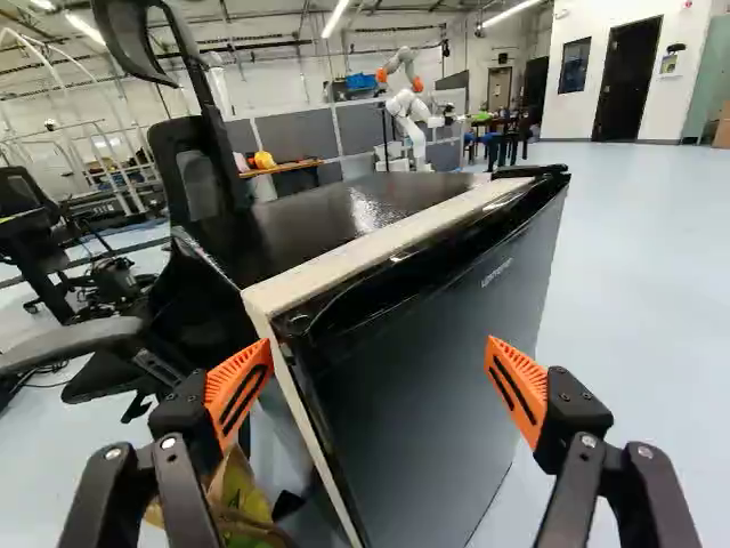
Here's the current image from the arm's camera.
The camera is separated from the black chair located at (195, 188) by 57.5 cm.
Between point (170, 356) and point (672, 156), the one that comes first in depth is point (170, 356).
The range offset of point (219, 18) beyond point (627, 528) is 514.0 cm.
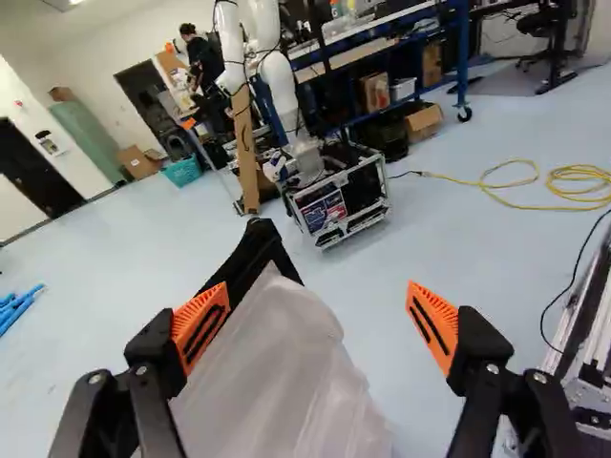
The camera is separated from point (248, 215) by 216.2 cm.
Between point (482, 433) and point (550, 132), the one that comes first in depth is point (482, 433).
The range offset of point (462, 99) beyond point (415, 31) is 37.2 cm.
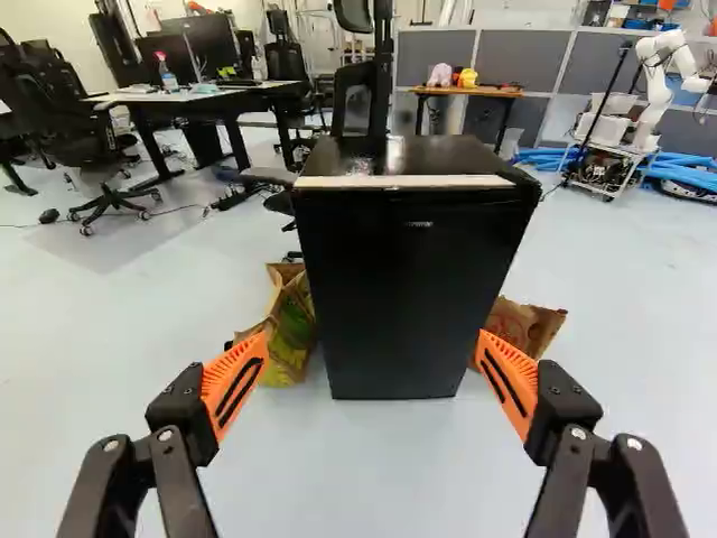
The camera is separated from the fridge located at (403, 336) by 74.2 cm.
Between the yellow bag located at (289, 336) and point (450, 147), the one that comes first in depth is point (450, 147).
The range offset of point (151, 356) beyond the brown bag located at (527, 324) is 18.3 cm.
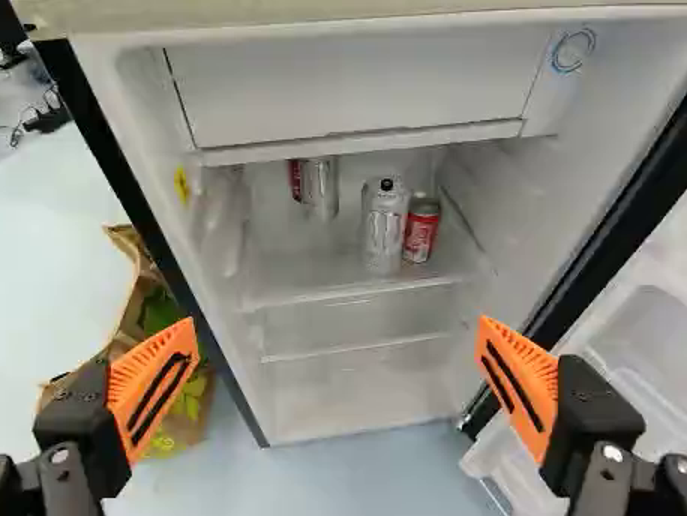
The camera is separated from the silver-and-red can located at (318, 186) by 58.3 cm.
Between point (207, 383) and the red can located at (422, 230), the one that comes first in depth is the red can located at (422, 230).
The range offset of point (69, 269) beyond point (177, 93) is 78.3 cm.
